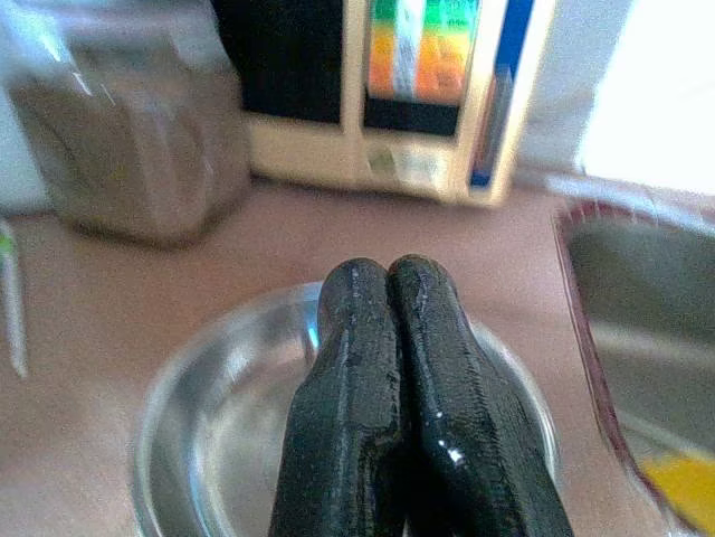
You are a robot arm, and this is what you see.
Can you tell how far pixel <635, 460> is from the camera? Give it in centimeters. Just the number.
21.1
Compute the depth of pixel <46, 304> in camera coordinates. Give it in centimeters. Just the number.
26.5
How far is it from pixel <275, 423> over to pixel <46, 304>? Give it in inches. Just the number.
6.5
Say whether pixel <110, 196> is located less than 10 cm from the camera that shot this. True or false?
False.
